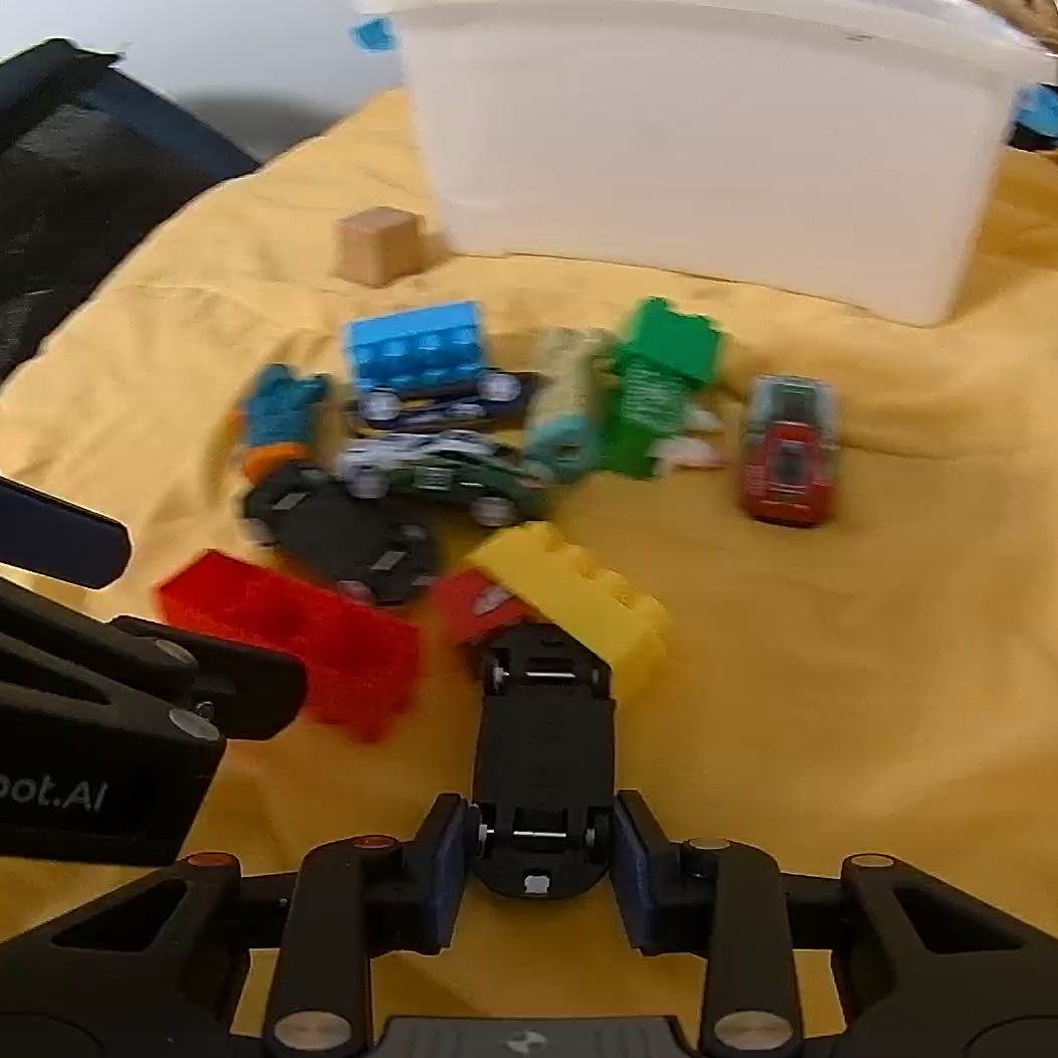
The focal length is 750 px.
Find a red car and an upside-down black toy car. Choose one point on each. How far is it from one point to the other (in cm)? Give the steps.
Red car: pixel (478, 604), depth ≈ 17.7 cm
Upside-down black toy car: pixel (545, 755), depth ≈ 13.6 cm
Gap in the image plane ≈ 3.3 cm
Depth gap = 17.7 - 13.6 = 4.1 cm
Distance = √(gap in the image plane² + depth gap²) = √(3.3² + 4.1²) = 5.3 cm
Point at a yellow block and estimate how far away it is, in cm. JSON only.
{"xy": [578, 594], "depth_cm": 17.2}
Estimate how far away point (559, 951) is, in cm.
14.6
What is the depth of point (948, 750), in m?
0.16
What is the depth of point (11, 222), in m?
0.56
